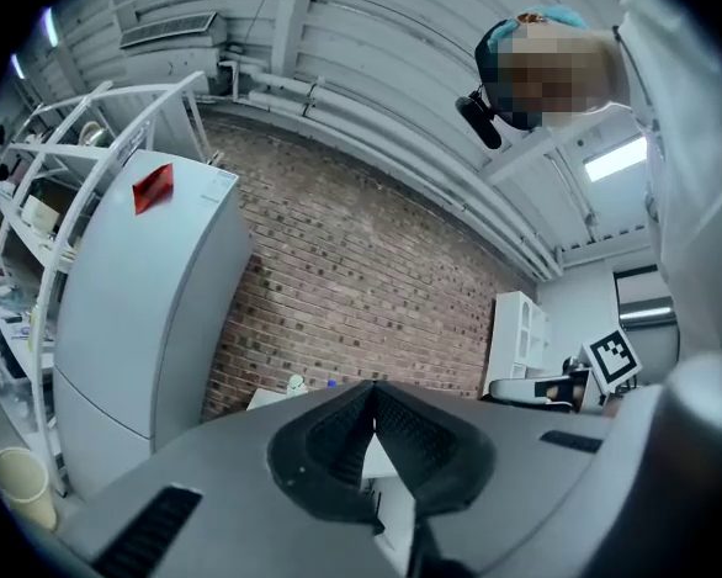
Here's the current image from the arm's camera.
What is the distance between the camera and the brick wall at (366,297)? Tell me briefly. Its depth is about 122.6 cm.
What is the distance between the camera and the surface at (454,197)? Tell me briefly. Its depth is about 149.4 cm.
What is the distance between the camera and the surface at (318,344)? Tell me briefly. Its depth is about 106.9 cm.
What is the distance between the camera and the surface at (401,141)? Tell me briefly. Its depth is about 116.8 cm.
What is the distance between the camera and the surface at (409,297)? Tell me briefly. Its depth is about 134.6 cm.
